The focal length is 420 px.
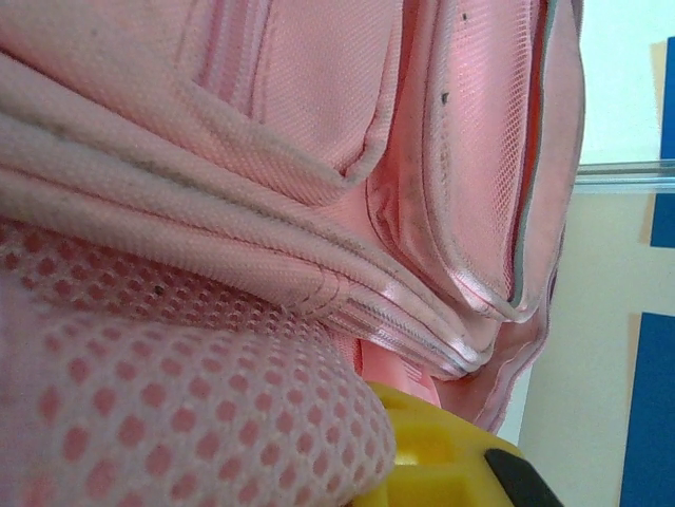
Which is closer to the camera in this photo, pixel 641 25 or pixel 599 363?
pixel 641 25

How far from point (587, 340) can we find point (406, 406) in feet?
2.313

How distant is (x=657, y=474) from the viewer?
553mm

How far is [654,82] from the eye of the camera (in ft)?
1.790

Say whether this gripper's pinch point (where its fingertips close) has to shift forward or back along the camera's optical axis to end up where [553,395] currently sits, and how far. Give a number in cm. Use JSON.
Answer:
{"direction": "forward", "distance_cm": 55.7}

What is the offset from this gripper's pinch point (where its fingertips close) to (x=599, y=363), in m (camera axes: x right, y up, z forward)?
(0.403, -0.140, 0.543)

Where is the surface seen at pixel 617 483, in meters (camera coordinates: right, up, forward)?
(0.388, -0.322, 0.571)

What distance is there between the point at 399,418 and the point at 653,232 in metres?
0.786

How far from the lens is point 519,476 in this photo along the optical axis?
57mm

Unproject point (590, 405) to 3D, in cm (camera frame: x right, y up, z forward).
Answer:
(38.1, -23.3, 62.1)

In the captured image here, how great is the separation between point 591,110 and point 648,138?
0.112 metres

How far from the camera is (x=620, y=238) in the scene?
0.694 meters

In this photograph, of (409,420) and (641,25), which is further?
(641,25)

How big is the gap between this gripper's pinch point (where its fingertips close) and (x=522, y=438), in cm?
67.6

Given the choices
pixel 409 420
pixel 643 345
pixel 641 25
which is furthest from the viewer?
pixel 643 345

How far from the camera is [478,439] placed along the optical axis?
6.6 centimetres

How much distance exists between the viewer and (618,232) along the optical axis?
0.699m

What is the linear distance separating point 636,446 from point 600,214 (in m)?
0.372

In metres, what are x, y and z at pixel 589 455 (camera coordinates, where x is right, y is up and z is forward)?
(0.365, -0.298, 0.597)

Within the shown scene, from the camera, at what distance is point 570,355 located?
2.169 feet

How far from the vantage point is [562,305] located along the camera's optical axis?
0.696m

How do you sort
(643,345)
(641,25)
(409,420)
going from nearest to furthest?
(409,420)
(641,25)
(643,345)

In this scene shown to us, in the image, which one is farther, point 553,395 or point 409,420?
point 553,395

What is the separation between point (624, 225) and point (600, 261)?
0.245 ft

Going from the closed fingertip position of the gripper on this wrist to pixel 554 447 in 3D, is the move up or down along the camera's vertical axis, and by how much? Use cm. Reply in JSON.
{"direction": "down", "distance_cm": 26.2}

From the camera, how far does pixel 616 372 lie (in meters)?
0.621

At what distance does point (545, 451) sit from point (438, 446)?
68.9 centimetres
